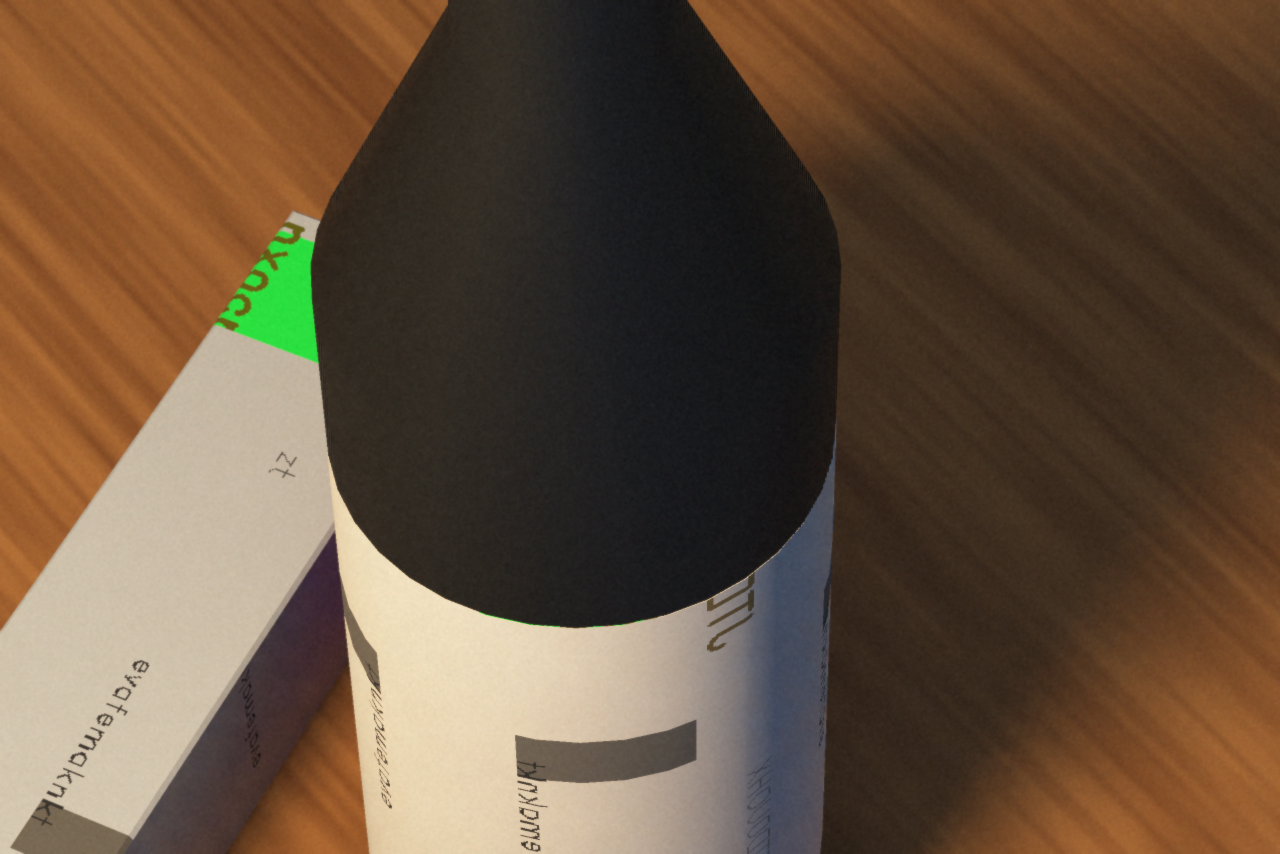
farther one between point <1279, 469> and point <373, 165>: Point <1279, 469>.
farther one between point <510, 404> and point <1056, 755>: Point <1056, 755>.
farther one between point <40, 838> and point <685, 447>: Point <40, 838>.
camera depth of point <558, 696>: 681 mm.
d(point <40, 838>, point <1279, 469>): 249 mm.
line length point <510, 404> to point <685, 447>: 25 mm.
